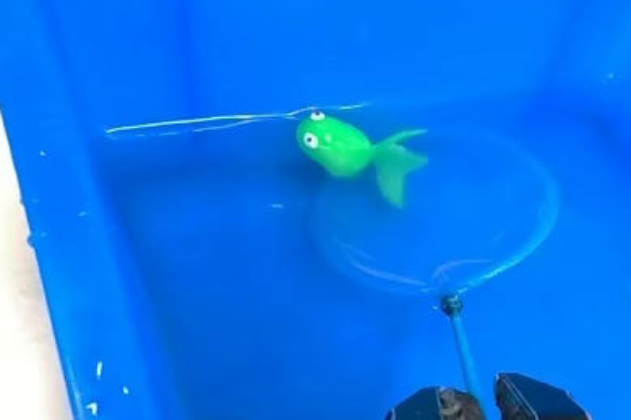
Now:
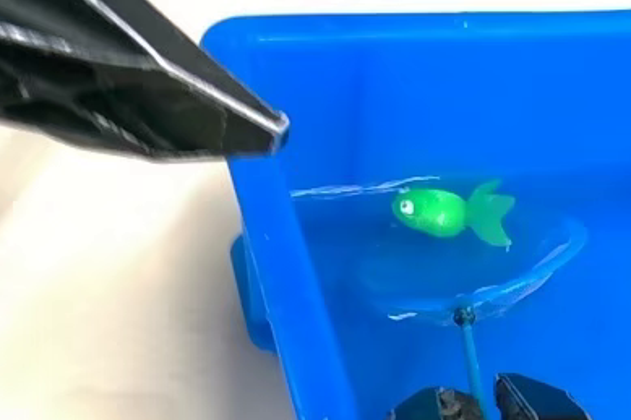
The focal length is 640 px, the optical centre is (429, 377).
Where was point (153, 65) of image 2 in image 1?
out of view
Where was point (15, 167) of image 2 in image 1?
out of view
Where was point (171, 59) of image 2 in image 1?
out of view
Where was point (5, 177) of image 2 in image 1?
out of view
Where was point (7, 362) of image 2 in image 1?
out of view
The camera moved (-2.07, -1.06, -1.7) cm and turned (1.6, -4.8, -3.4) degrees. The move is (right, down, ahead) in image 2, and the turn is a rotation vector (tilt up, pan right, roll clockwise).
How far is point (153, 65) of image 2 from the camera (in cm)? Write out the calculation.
Match in image 1: out of view, so can't triangulate
Depth by eye: about 9.1 cm
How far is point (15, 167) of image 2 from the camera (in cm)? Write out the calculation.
Match in image 1: out of view, so can't triangulate
Depth by eye: about 20.8 cm
